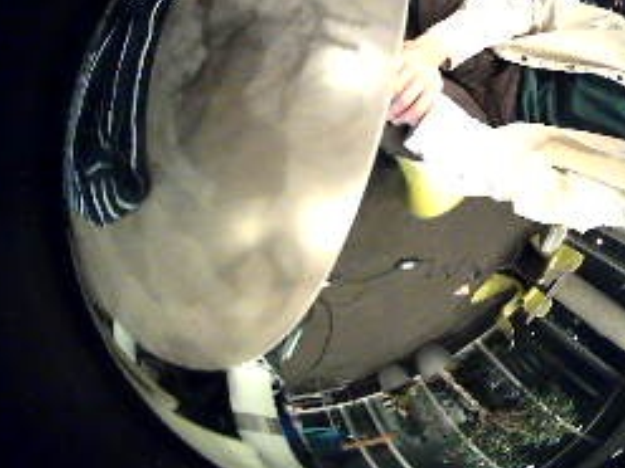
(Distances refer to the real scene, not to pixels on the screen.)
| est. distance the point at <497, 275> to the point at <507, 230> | 72.0 cm |
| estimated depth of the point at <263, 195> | 13.2 cm |
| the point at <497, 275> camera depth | 160.2 cm |
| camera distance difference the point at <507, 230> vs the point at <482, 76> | 107.4 cm |
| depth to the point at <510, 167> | 14.5 cm |
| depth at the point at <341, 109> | 10.1 cm |
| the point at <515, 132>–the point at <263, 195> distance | 35.3 cm |
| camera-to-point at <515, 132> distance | 14.2 cm |
